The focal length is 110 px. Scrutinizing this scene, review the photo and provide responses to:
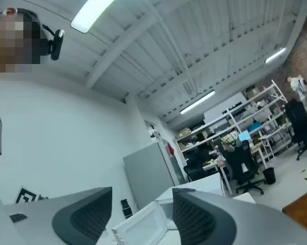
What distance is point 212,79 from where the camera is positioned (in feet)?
10.19

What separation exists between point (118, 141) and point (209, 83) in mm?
3341

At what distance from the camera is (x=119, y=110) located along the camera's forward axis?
200.4 centimetres

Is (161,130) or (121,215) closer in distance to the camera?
(121,215)

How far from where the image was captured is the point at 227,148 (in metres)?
1.67

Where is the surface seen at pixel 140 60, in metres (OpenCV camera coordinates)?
(-0.220, -1.122, 1.818)

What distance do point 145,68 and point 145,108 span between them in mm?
873

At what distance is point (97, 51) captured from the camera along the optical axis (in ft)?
4.41

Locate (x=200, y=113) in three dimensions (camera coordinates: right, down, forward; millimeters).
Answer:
(1847, -369, 4078)

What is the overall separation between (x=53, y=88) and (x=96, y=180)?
4.192 ft

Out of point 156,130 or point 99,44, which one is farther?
point 156,130

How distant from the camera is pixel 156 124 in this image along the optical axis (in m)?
2.60

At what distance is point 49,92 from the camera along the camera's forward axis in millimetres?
936

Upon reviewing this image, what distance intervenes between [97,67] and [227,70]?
357.6 cm

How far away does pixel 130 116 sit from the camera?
2.21 m

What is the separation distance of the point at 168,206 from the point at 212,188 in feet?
1.19

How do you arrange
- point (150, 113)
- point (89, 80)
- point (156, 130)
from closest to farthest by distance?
point (89, 80) → point (156, 130) → point (150, 113)

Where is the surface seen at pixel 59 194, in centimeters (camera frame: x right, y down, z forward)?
(-75.3, 56.8, 54.5)

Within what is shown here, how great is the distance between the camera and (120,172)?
1221 mm

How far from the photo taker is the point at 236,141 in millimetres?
1574

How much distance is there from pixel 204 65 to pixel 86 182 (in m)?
2.96

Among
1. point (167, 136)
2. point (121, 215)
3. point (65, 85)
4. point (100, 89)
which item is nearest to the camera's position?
point (121, 215)

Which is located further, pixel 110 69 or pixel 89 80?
pixel 110 69
